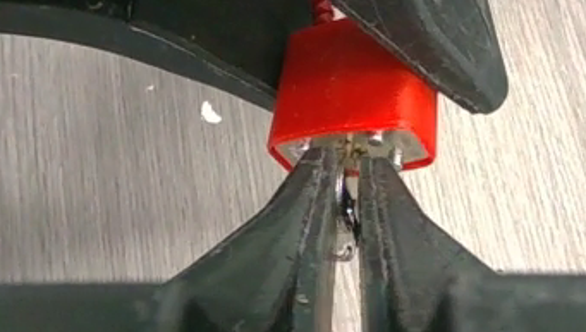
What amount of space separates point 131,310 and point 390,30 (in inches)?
3.98

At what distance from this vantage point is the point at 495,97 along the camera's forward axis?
0.537ft

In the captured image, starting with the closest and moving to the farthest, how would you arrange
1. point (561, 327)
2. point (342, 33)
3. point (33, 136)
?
point (561, 327), point (342, 33), point (33, 136)

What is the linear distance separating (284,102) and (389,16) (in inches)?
1.48

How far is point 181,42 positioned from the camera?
14.7cm

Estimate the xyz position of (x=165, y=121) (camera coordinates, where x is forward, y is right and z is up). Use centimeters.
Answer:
(31.1, -5.1, 1.9)

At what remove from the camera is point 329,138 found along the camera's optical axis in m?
0.152

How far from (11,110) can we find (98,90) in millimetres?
35

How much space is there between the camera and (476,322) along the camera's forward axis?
4.1 centimetres

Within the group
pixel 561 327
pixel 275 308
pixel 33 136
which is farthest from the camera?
pixel 33 136

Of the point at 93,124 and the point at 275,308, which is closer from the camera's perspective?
the point at 275,308

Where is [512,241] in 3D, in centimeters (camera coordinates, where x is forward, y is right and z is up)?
(29.5, 8.8, -3.0)

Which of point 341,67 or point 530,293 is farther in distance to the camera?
point 341,67

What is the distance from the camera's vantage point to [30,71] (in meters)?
0.317

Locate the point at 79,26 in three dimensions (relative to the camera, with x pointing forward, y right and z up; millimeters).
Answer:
(137, -39, 26)

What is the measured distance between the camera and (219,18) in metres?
0.156

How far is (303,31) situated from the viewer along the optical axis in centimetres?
16.9

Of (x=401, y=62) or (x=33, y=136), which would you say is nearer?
(x=401, y=62)

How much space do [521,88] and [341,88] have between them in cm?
18.2

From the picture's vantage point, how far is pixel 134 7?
0.139 meters

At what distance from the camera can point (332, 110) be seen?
0.152m

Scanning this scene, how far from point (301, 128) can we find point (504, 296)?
0.377 ft

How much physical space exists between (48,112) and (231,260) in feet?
0.787
